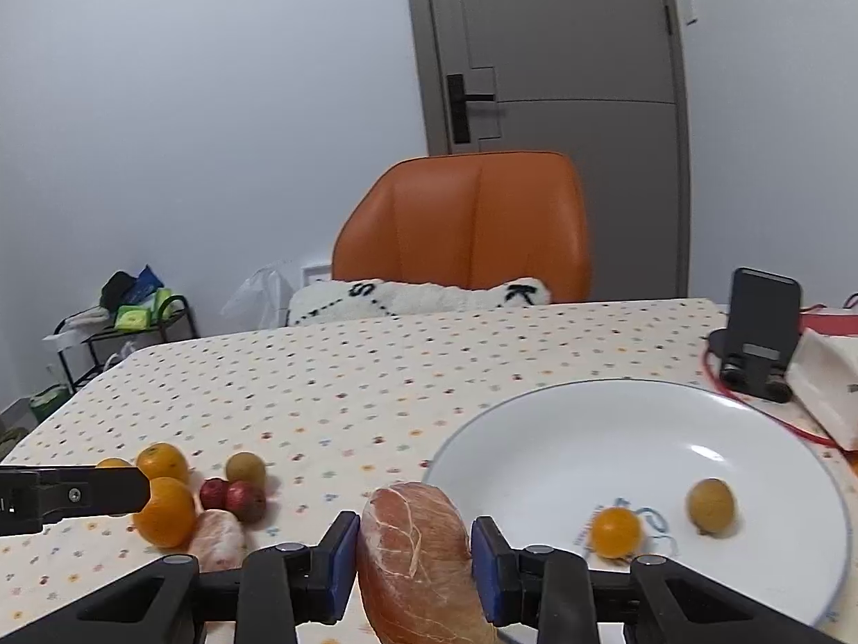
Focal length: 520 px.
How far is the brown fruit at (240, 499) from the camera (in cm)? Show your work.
Actual span ~ 2.4 cm
Opposite edges: (226, 492), (264, 512)
Span in the image = sqrt((264 - 226)**2 + (512 - 492)**2) = 43 px
Distance from the camera = focal length * actual span / span in the image = 520 * 2.4 / 43 = 29.0 cm
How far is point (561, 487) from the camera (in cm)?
27.3
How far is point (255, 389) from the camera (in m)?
0.451
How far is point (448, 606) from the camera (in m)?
0.113
